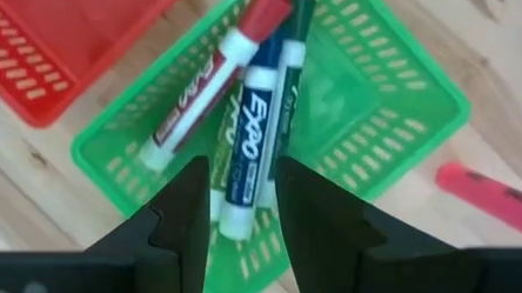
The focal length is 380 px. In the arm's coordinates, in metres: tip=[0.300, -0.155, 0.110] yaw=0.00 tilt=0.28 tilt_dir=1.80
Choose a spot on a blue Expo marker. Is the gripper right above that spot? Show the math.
Blue Expo marker: pixel (251, 141)
Where the gripper would land: (237, 123)
Gap right in the image: about 0.007 m
Gap up in the image: about -0.009 m
Image right, in the arm's axes = (cos(yaw), sin(yaw)) = (cos(0.00), sin(0.00)) = (1.000, 0.000)
Image up, in the arm's axes = (-sin(yaw), cos(yaw)) = (0.000, 1.000)
Move = gap right * image right + gap up * image up = 0.007 * (1.000, 0.000) + (-0.009) * (0.000, 1.000) = (0.007, -0.009) m
Target = tip + move = (0.300, -0.155) + (0.007, -0.009) = (0.307, -0.164) m
Length of the move = sqrt(0.007^2 + (-0.009)^2) = 0.011 m
Lined up (within 0.02 m)? 0.011 < 0.02, so yes
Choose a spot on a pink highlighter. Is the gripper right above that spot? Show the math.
Pink highlighter: pixel (497, 198)
Where the gripper would land: (237, 123)
Gap right in the image: about 0.125 m
Gap up in the image: about -0.032 m
Image right, in the arm's axes = (cos(yaw), sin(yaw)) = (cos(0.00), sin(0.00)) = (1.000, 0.000)
Image up, in the arm's axes = (-sin(yaw), cos(yaw)) = (0.000, 1.000)
Move = gap right * image right + gap up * image up = 0.125 * (1.000, 0.000) + (-0.032) * (0.000, 1.000) = (0.125, -0.032) m
Target = tip + move = (0.300, -0.155) + (0.125, -0.032) = (0.425, -0.187) m
Length of the move = sqrt(0.125^2 + (-0.032)^2) = 0.129 m
Lined up (within 0.02 m)? 0.129 >= 0.02, so no
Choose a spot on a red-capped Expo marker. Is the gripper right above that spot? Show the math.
Red-capped Expo marker: pixel (211, 84)
Where the gripper would land: (237, 123)
Gap right in the image: about -0.013 m
Gap up in the image: about 0.021 m
Image right, in the arm's axes = (cos(yaw), sin(yaw)) = (cos(0.00), sin(0.00)) = (1.000, 0.000)
Image up, in the arm's axes = (-sin(yaw), cos(yaw)) = (0.000, 1.000)
Move = gap right * image right + gap up * image up = -0.013 * (1.000, 0.000) + 0.021 * (0.000, 1.000) = (-0.013, 0.021) m
Target = tip + move = (0.300, -0.155) + (-0.013, 0.021) = (0.287, -0.134) m
Length of the move = sqrt((-0.013)^2 + 0.021^2) = 0.025 m
Lined up (within 0.02 m)? 0.025 >= 0.02, so no
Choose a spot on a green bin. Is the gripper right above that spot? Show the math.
Green bin: pixel (381, 113)
Where the gripper would land: (237, 123)
Gap right in the image: about 0.082 m
Gap up in the image: about 0.004 m
Image right, in the arm's axes = (cos(yaw), sin(yaw)) = (cos(0.00), sin(0.00)) = (1.000, 0.000)
Image up, in the arm's axes = (-sin(yaw), cos(yaw)) = (0.000, 1.000)
Move = gap right * image right + gap up * image up = 0.082 * (1.000, 0.000) + 0.004 * (0.000, 1.000) = (0.082, 0.004) m
Target = tip + move = (0.300, -0.155) + (0.082, 0.004) = (0.382, -0.151) m
Length of the move = sqrt(0.082^2 + 0.004^2) = 0.082 m
Lined up (within 0.02 m)? 0.082 >= 0.02, so no
